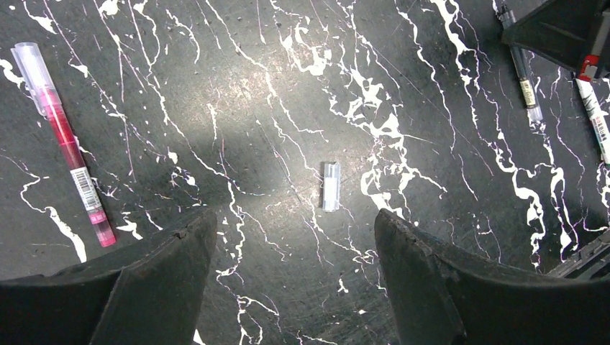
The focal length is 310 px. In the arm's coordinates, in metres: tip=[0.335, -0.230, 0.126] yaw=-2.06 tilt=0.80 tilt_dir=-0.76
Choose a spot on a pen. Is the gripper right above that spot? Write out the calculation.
Pen: pixel (26, 53)
Going straight down, the gripper lands at: (262, 182)
Offset right in the picture ≈ -0.149 m
Offset up in the picture ≈ 0.089 m
Picture right, in the arm's axes = (cos(yaw), sin(yaw)) = (cos(-2.06), sin(-2.06)) = (-0.470, -0.883)
Picture up, in the arm's axes = (-sin(yaw), cos(yaw)) = (0.883, -0.470)
Move = offset right × picture right + offset up × picture up = -0.149 × (-0.470, -0.883) + 0.089 × (0.883, -0.470) = (0.149, 0.090) m
New position = tip + move = (0.335, -0.230) + (0.149, 0.090) = (0.484, -0.140) m
Distance to move = √(0.149² + 0.090²) = 0.174 m
Lined up (within 0.02 m)? 0.174 ≥ 0.02, so no
